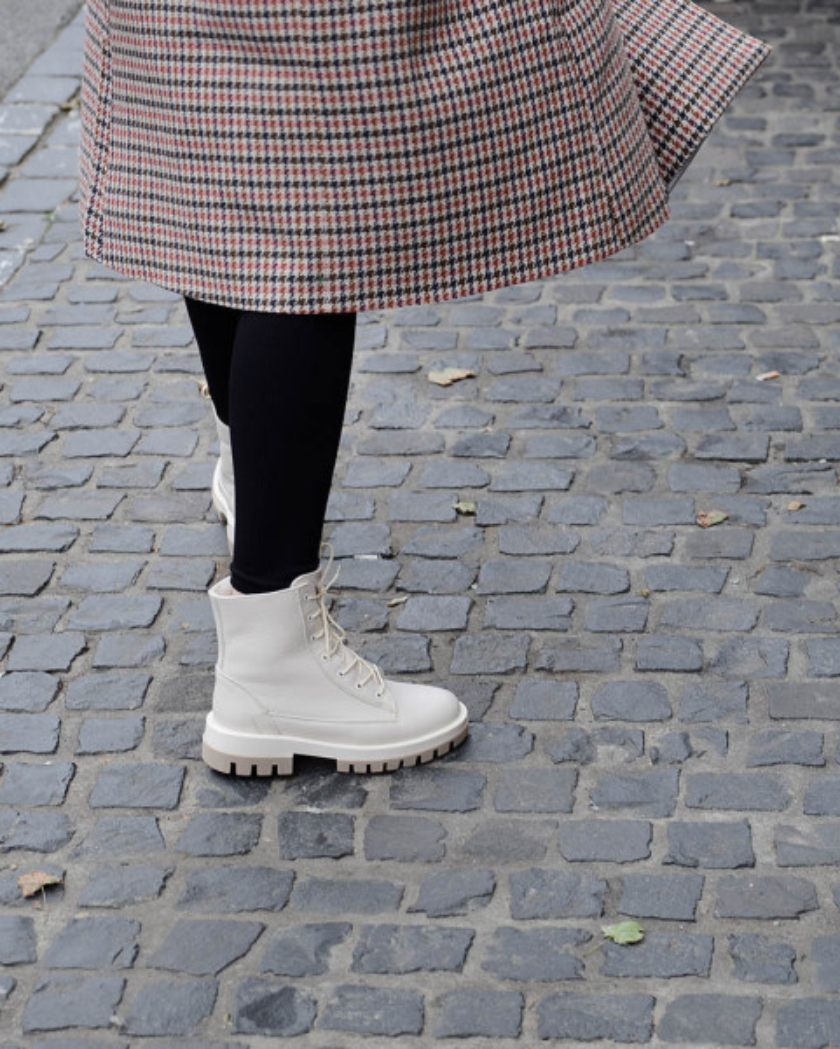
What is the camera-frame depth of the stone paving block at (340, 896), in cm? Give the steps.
Edge pixels: (291, 896), (401, 898)
Real size parallel to the image plane ≈ 15.8 cm
Size in the image = √((401 - 291)² + (898 - 896)²) = 110 px
Focal length ≈ 2810 px
Distance = focal length · real size / size in the image = 2810 · 15.8 / 110 = 403.6 cm
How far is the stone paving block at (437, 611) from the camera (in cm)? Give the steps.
Edge pixels: (398, 614), (468, 614)
Real size parallel to the image plane ≈ 12.9 cm
Size in the image = 468 - 398 = 70 px
Distance = focal length · real size / size in the image = 2810 · 12.9 / 70 = 517.8 cm
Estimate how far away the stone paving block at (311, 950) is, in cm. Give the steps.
Edge pixels: (265, 945), (346, 940)
Real size parallel to the image plane ≈ 11.1 cm
Size in the image = √((346 - 265)² + (945 - 940)²) = 81 px
Distance = focal length · real size / size in the image = 2810 · 11.1 / 81 = 385.1 cm
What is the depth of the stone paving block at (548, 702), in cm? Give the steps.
Edge pixels: (512, 701), (577, 701)
Real size parallel to the image plane ≈ 11.0 cm
Size in the image = 577 - 512 = 65 px
Distance = focal length · real size / size in the image = 2810 · 11.0 / 65 = 475.5 cm
